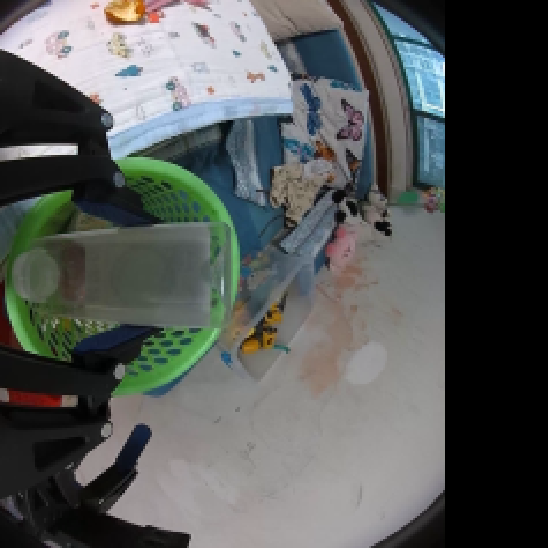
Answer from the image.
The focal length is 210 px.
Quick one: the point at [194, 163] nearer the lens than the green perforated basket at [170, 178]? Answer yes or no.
no
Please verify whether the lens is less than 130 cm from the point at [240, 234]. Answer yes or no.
yes
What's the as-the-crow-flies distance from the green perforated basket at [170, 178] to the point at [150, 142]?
The straight-line distance between the green perforated basket at [170, 178] and the point at [150, 142] is 5.5 cm.
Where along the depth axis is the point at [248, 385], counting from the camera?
Along the camera's viewing axis, the point at [248, 385] is 72.1 cm out.
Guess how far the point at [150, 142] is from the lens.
Along the camera's viewing axis, the point at [150, 142] is 18.9 cm out.
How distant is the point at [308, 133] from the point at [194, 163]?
distance from the point at [194, 163] to the point at [308, 133] is roughly 59.5 cm
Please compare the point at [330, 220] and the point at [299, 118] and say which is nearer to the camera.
For the point at [330, 220] versus the point at [299, 118], closer to the camera is the point at [299, 118].
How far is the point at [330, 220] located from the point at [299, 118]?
Between the point at [330, 220] and the point at [299, 118], the distance is 51.5 cm.
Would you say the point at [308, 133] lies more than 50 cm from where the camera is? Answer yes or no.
yes
